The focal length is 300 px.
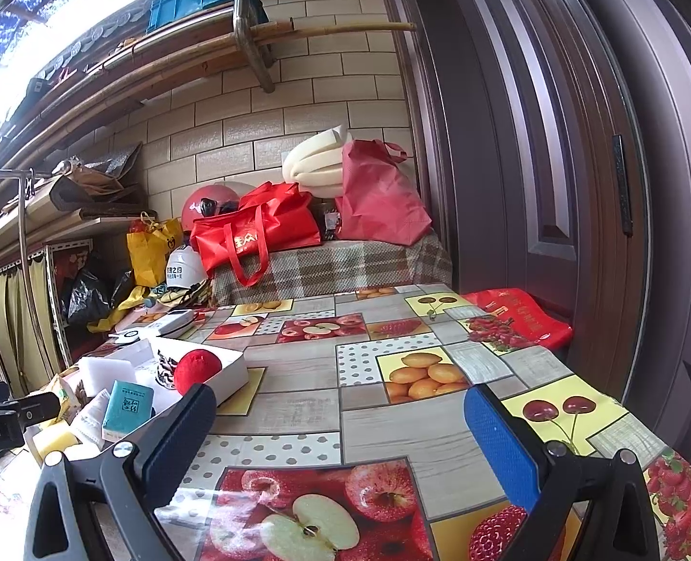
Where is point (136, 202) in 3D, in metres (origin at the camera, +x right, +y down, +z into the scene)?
(-0.937, -0.372, 1.068)

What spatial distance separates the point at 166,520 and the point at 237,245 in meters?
0.790

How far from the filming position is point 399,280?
2.784 feet

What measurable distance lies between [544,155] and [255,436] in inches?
33.11

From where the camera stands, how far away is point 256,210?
852mm

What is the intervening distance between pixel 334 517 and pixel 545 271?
2.523 feet

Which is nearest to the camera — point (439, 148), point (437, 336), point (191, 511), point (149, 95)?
point (191, 511)

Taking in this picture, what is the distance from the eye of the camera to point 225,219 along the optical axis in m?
0.884

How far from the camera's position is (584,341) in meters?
0.497

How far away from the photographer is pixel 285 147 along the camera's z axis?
1149 millimetres

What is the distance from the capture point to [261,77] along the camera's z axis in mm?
938

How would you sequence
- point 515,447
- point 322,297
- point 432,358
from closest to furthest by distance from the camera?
1. point 515,447
2. point 432,358
3. point 322,297

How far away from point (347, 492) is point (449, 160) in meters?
0.907

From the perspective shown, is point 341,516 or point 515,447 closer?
point 515,447

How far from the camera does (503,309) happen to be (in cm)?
73.9

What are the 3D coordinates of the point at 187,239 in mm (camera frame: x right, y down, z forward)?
(-588, -162, 991)

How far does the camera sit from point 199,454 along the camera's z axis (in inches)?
9.05

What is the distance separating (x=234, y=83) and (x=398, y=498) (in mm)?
1507

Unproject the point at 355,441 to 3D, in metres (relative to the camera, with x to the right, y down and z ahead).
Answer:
(0.010, 0.149, 0.248)

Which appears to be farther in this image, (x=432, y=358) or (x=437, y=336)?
(x=437, y=336)

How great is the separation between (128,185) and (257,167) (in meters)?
0.630

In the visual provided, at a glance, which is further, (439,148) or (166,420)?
(439,148)

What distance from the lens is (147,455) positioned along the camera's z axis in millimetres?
58
